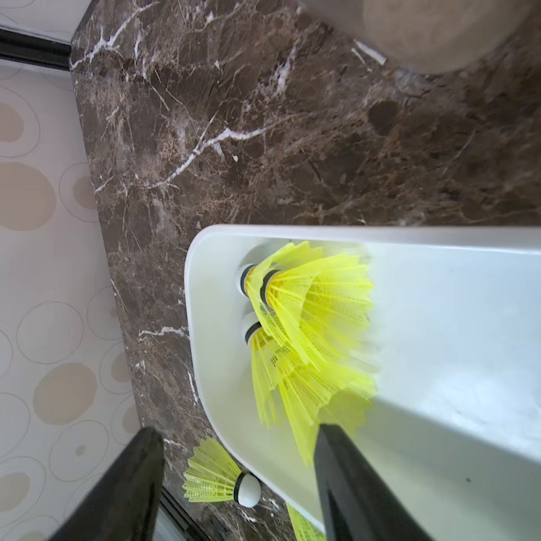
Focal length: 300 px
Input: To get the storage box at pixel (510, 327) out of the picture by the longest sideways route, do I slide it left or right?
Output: left
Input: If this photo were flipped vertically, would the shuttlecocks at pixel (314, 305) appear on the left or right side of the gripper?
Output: right
